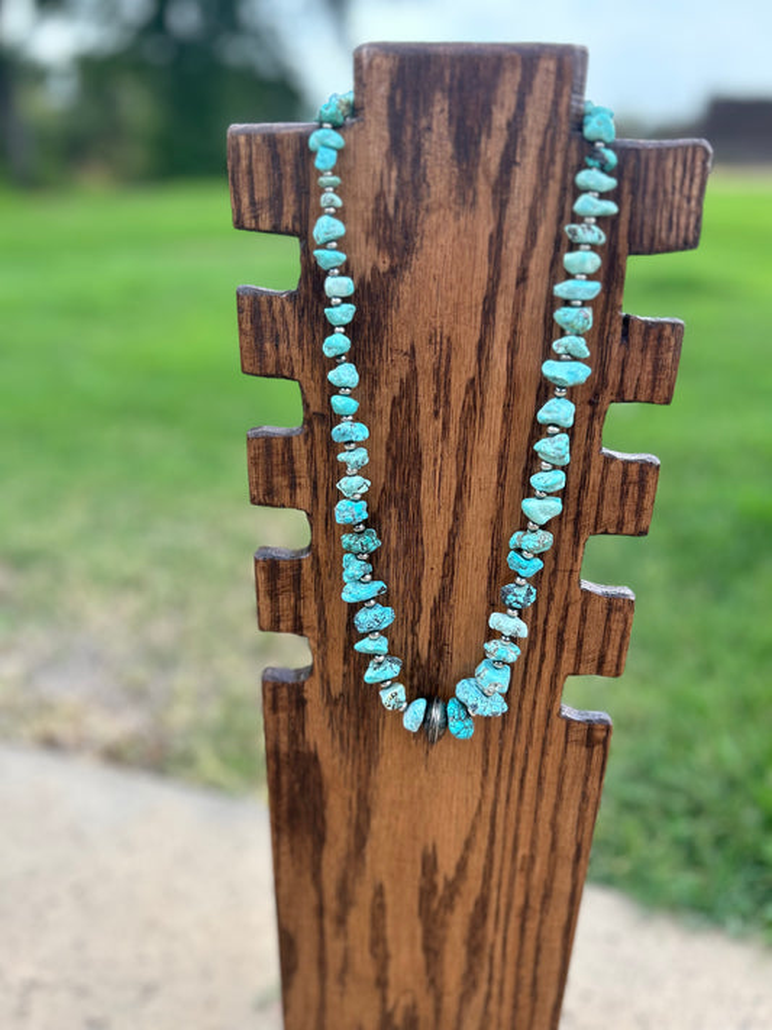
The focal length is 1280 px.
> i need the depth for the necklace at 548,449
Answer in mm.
About 479 mm.
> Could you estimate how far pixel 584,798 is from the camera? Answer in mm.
About 571 mm.
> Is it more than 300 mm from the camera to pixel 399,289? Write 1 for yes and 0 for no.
1
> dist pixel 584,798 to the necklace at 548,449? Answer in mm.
About 179 mm.
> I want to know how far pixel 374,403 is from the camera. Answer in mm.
About 500 mm.
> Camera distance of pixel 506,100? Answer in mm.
About 451 mm.
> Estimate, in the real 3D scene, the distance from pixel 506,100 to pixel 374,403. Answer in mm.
About 123 mm.
